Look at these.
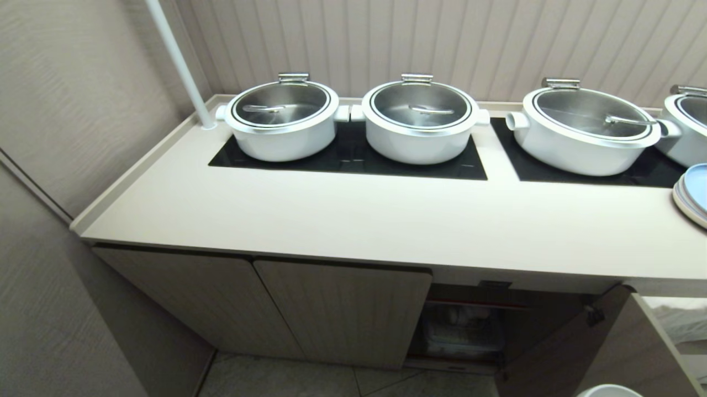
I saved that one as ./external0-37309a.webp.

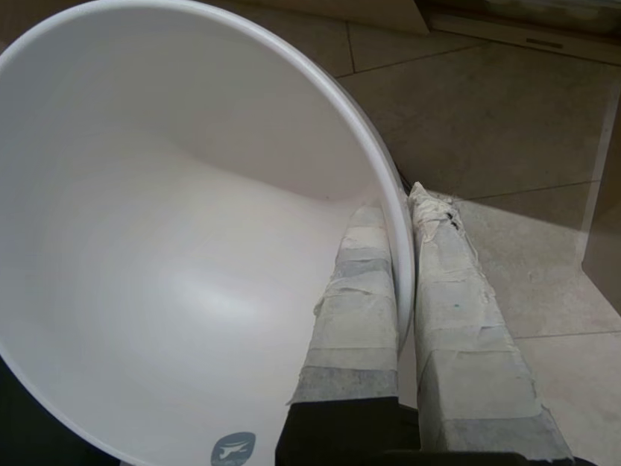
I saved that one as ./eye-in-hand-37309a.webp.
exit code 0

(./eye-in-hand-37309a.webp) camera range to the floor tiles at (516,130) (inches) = 40.4
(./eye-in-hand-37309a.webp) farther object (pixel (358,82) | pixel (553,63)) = pixel (358,82)
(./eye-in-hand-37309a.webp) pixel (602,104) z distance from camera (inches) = 37.5
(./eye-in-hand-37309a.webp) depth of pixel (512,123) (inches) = 40.4
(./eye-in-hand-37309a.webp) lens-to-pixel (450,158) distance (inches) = 42.9
